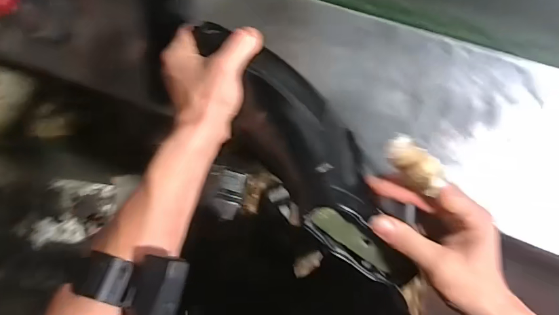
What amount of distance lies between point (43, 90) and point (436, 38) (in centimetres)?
103.5

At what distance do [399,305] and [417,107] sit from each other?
34.3 cm

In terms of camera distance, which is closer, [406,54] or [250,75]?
[250,75]

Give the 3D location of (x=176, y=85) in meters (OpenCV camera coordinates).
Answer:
(-0.097, -0.067, 0.368)

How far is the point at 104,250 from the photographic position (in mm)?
308

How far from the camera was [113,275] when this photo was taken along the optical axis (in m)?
0.306

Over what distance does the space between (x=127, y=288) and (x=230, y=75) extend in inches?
7.87

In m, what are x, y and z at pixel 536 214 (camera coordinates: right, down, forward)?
(0.374, 0.082, 0.573)

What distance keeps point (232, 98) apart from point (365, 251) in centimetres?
19.0

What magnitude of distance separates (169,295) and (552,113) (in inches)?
21.34

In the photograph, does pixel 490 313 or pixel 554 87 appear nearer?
pixel 490 313

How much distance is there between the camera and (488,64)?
0.541m

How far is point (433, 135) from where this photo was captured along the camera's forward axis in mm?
556

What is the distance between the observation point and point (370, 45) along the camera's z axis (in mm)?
545

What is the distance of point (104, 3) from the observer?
0.573 m

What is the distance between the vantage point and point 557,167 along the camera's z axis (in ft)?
1.847

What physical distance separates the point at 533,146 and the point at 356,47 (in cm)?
28.7

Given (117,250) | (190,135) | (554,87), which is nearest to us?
(117,250)

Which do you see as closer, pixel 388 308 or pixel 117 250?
pixel 117 250

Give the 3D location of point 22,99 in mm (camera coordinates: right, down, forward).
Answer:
(-689, -155, 1053)

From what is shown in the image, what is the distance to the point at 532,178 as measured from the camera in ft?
1.860

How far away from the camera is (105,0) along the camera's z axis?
57.3cm

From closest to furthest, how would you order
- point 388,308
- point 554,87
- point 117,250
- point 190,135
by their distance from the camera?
point 117,250, point 190,135, point 554,87, point 388,308
